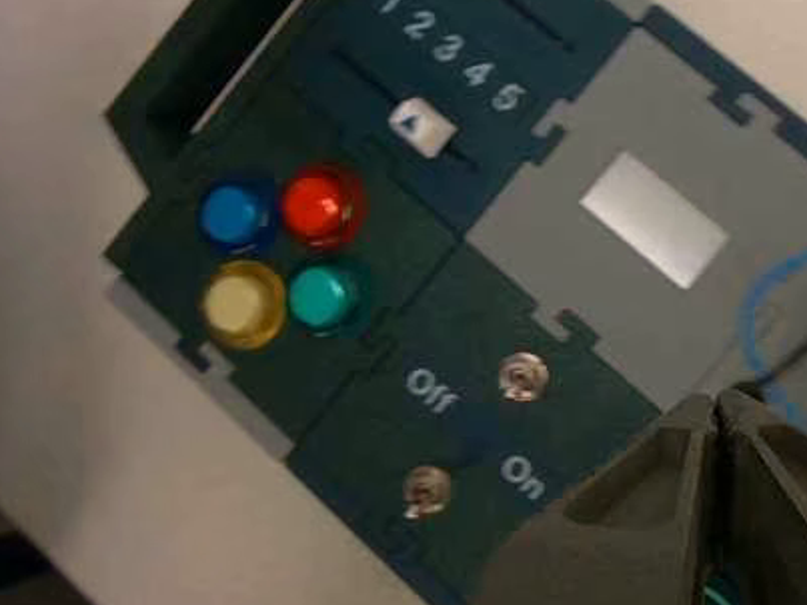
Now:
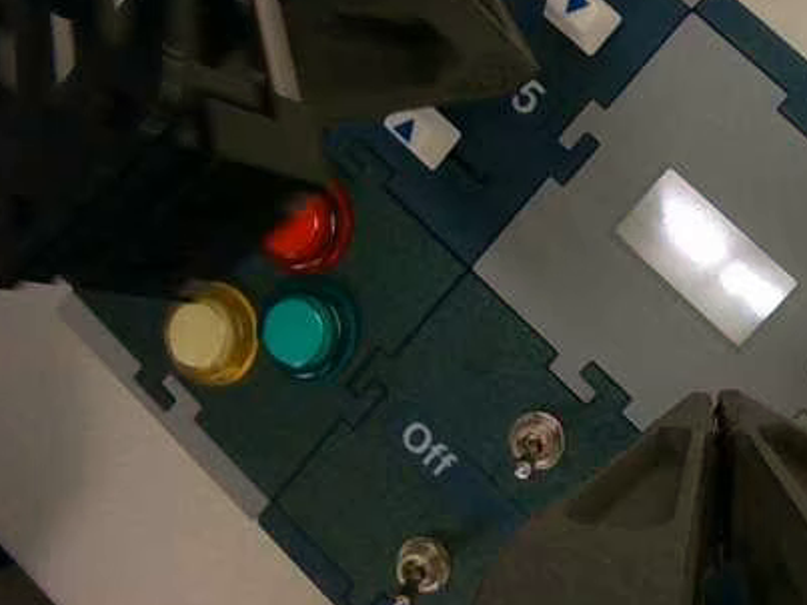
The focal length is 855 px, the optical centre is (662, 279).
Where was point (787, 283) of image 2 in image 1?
[722, 236]
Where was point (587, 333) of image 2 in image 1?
[562, 285]
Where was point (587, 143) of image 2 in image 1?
[556, 132]
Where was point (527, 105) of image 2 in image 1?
[507, 103]
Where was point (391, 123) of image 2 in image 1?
[397, 119]
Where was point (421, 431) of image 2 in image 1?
[425, 375]
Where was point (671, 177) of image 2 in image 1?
[626, 157]
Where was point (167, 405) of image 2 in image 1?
[204, 369]
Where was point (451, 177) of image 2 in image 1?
[445, 164]
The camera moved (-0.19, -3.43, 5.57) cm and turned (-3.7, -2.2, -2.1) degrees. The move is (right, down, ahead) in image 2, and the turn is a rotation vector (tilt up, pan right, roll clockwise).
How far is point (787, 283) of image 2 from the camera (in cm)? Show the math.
Same point in image 1: (722, 236)
Lens distortion: small
Without the rotation = (722, 236) rotated by (3.7, 2.2, 2.1) degrees = (758, 183)
Parallax in y = 183 - 283 = -100 px
Pixels from centre = 183 - 279 = -96 px
Depth = (focal length × move down - pixels from centre × move ahead) / parallax = (855 × (-3.43) - (-96) × 5.57) / (-100) = (-2932.65 - (-534.72)) / (-100) = -2397.93 / (-100) = 24.0 cm
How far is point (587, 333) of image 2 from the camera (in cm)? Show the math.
Same point in image 1: (562, 285)
Lens distortion: small
Without the rotation = (562, 285) rotated by (3.7, 2.2, 2.1) degrees = (596, 227)
Parallax in y = 227 - 333 = -106 px
Pixels from centre = 227 - 279 = -52 px
Depth = (focal length × move down - pixels from centre × move ahead) / parallax = (855 × (-3.43) - (-52) × 5.57) / (-106) = (-2932.65 - (-289.64)) / (-106) = -2643.01 / (-106) = 24.9 cm
